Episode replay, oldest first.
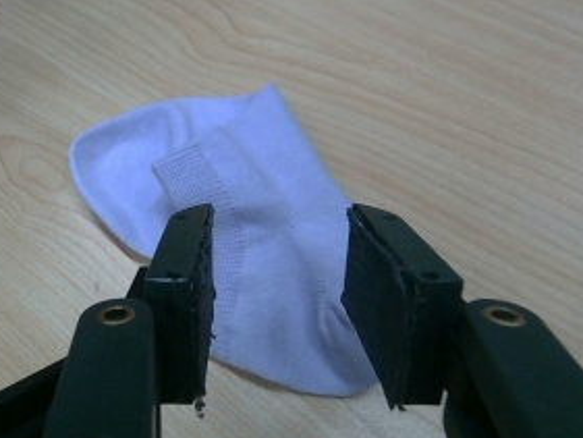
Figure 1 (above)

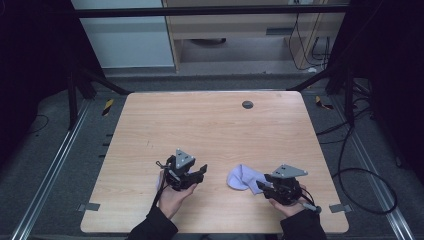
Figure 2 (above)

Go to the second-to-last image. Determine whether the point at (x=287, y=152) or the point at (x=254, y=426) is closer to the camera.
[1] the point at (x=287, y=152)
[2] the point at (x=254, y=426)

2

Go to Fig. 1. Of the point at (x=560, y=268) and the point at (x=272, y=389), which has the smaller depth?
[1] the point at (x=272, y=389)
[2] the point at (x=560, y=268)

1

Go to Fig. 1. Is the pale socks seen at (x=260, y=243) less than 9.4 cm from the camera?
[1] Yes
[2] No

2

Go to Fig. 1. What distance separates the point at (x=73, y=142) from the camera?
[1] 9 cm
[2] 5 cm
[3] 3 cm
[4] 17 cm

4

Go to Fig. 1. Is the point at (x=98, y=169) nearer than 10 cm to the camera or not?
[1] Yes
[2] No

2

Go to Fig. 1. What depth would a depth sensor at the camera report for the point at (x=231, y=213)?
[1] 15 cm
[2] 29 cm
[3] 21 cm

1

